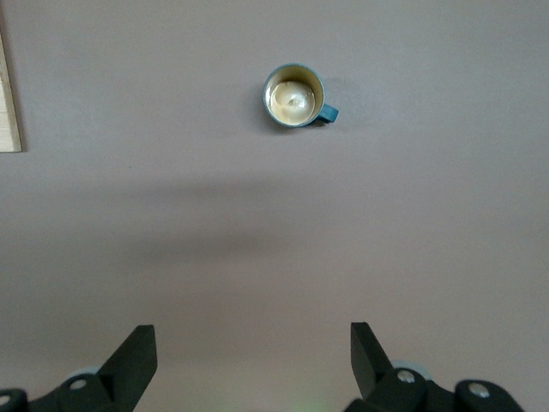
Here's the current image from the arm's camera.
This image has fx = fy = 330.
Centering the claw on the cup @ <294, 93> means moving it 4.3 centimeters right and 19.7 centimeters up.
